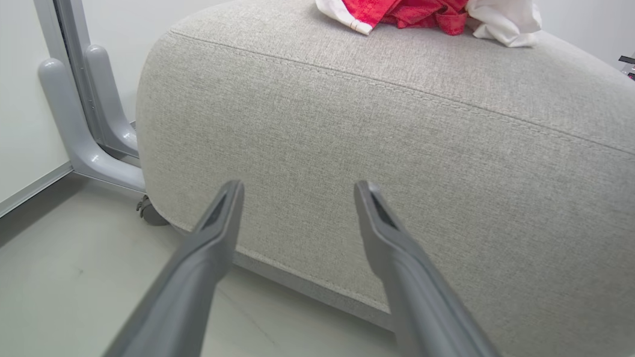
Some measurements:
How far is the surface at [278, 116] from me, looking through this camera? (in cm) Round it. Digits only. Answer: 24
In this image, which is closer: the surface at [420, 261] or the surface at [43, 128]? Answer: surface at [420, 261]
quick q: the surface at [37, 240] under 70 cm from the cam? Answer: yes
